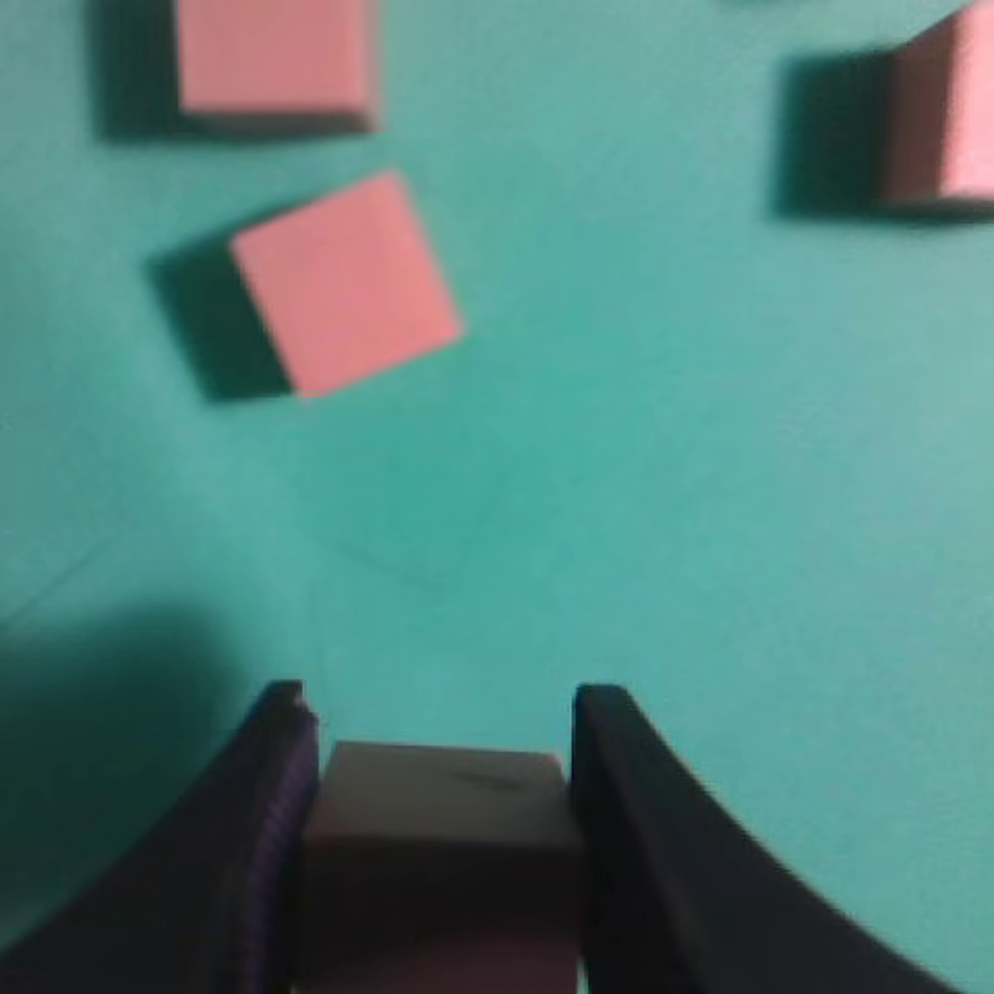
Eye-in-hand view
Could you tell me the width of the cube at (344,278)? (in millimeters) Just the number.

29

